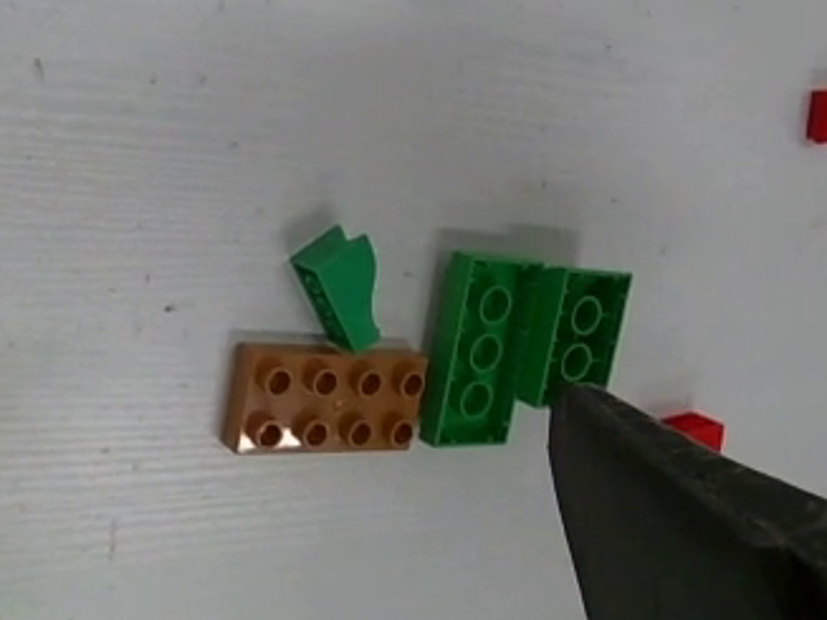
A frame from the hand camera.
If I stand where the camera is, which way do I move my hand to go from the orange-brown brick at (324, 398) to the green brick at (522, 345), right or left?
Right
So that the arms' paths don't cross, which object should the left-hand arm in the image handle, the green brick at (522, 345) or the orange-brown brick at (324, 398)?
The orange-brown brick
